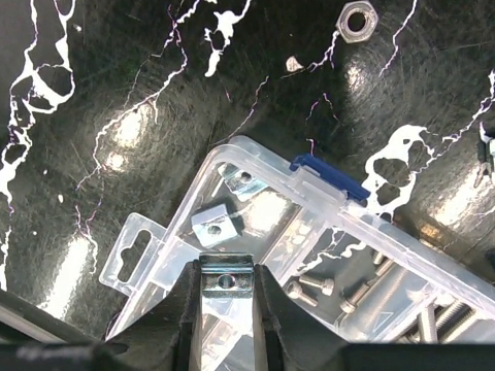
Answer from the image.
**Question:** If you spun the picture half a turn, which of the blue latch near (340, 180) or the hex nut near (352, 36) would sit lower in the frame?
**Answer:** the hex nut

**Question:** Which vertical edge of the picture, right or left, is furthest from the hex nut near (352, 36)?
**Answer:** left

